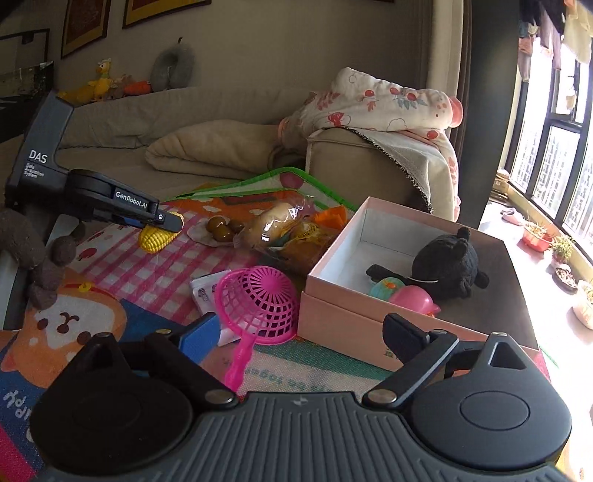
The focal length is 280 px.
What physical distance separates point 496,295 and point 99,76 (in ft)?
7.412

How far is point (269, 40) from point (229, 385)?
1374 millimetres

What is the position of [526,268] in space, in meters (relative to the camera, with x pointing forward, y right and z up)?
(1.380, 1.505, -0.123)

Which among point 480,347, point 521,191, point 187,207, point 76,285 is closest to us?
point 480,347

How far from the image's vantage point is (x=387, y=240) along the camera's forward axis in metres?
0.359

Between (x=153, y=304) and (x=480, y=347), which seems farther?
(x=153, y=304)

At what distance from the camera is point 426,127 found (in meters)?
0.455

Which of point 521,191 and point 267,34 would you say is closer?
point 267,34

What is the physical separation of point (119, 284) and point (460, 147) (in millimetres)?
891

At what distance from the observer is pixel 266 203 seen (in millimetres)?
452

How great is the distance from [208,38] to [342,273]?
1429mm

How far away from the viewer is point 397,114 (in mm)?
445

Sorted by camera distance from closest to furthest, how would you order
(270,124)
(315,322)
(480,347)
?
(480,347) < (315,322) < (270,124)

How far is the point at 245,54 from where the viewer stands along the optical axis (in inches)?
42.01

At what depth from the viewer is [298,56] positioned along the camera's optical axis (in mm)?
1038

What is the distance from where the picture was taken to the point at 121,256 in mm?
294

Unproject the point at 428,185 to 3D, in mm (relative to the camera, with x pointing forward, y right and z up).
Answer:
(374, 192, 96)

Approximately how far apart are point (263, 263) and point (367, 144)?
0.843 ft

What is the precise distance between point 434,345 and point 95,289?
31.6cm

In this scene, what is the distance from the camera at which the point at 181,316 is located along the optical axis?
0.778 ft

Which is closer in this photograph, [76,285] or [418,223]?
[76,285]

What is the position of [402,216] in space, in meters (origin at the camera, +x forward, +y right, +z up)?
(0.336, 0.131, 0.043)

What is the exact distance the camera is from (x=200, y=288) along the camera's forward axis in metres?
0.248
